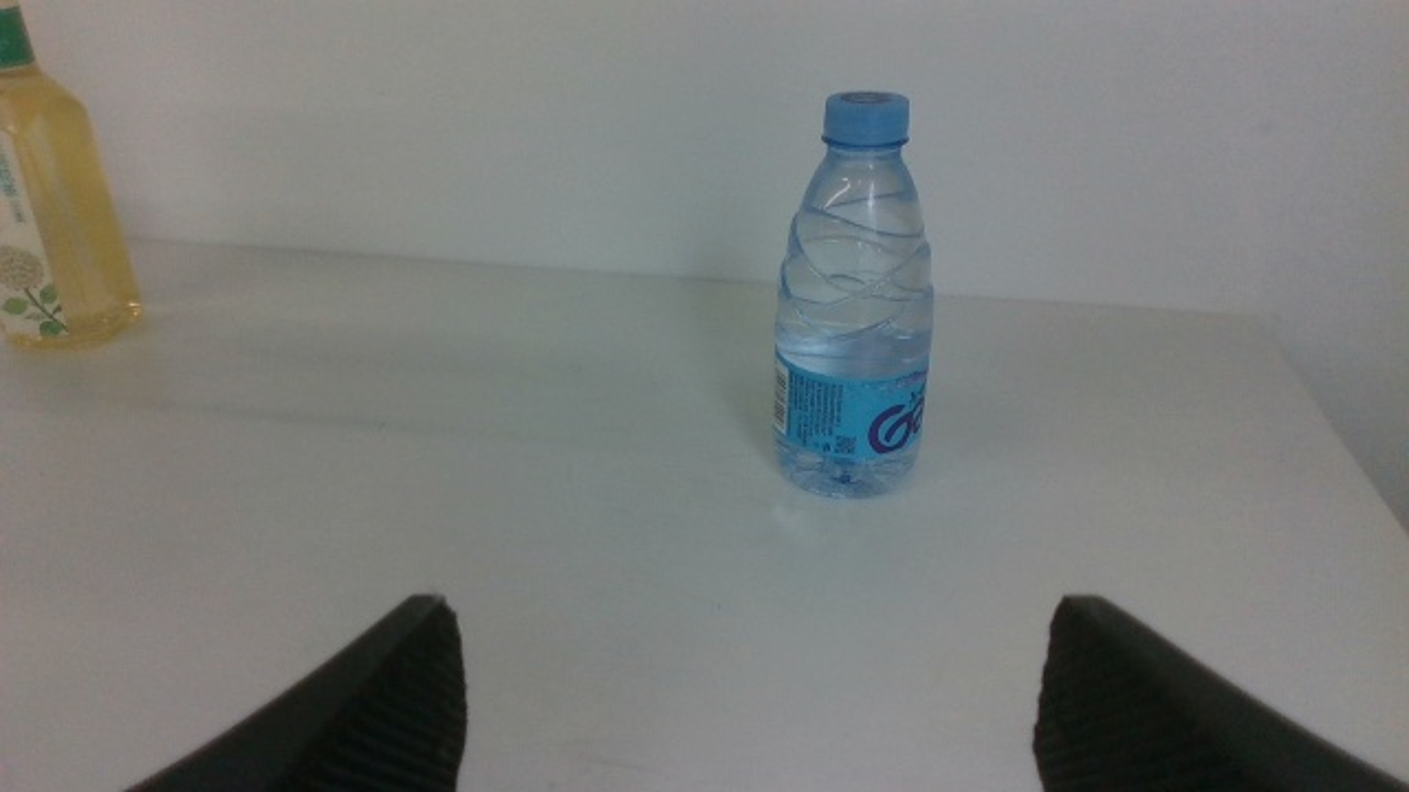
How wide do my fingers need to spread to hold the bottle seen at (853, 326)? -> 6cm
